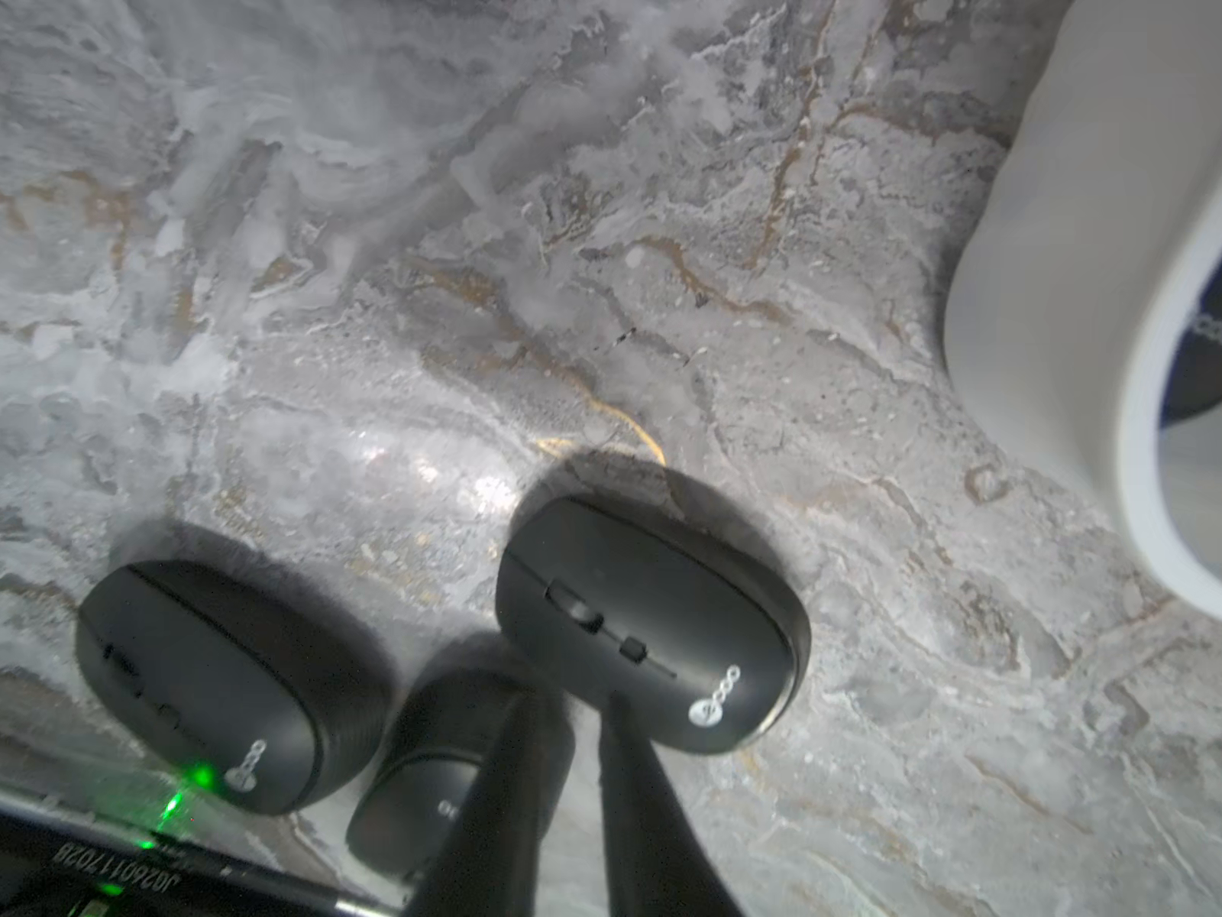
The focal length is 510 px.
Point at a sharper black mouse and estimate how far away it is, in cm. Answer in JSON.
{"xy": [638, 609], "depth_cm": 13.8}
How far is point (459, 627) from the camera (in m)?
0.173
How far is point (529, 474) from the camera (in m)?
0.156
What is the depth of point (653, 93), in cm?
12.5
